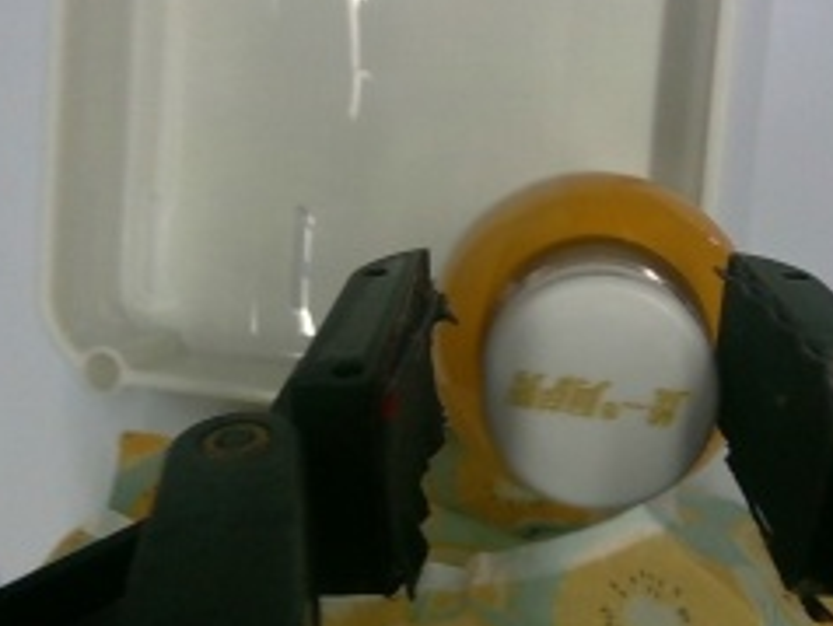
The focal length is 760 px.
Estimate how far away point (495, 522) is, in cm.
20.2
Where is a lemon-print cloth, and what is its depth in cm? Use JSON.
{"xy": [635, 613], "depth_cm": 18.3}
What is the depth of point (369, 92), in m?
0.259
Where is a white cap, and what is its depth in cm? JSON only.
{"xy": [596, 358], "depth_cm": 9.8}
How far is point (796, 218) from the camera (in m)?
0.250
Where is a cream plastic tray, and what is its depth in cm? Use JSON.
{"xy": [365, 43], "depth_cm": 25.7}
